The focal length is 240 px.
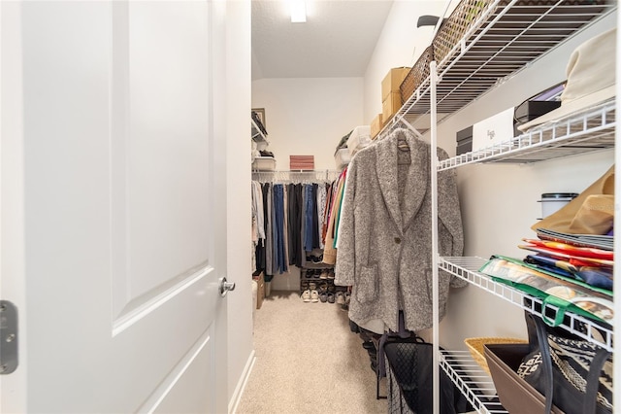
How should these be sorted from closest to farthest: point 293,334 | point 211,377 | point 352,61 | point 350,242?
point 211,377
point 350,242
point 293,334
point 352,61

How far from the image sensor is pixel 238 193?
1.38 metres

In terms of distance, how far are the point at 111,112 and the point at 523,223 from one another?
124cm

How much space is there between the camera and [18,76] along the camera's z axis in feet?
0.97

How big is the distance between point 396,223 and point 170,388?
104cm

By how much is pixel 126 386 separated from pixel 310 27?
277 centimetres

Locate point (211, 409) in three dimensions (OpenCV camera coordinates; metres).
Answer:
(-0.34, 0.70, 0.82)

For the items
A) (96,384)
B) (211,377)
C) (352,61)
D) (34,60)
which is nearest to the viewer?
(34,60)

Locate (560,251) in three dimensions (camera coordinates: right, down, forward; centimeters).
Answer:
(52, 9, 49)

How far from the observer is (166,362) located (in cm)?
57

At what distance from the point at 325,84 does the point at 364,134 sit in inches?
59.0

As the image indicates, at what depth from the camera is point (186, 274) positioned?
0.67 m

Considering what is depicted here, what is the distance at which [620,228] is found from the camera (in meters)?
0.36

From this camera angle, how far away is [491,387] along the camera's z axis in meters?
0.96

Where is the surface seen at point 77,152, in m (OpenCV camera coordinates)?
(-0.36, -0.08, 0.37)

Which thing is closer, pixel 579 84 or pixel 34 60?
pixel 34 60

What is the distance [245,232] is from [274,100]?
90.0 inches

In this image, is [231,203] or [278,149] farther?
[278,149]

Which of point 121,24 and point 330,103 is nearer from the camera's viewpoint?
point 121,24

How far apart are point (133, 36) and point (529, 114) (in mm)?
891

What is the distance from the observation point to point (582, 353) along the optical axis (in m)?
0.51

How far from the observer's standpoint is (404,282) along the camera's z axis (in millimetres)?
1191

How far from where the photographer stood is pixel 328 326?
2188 mm
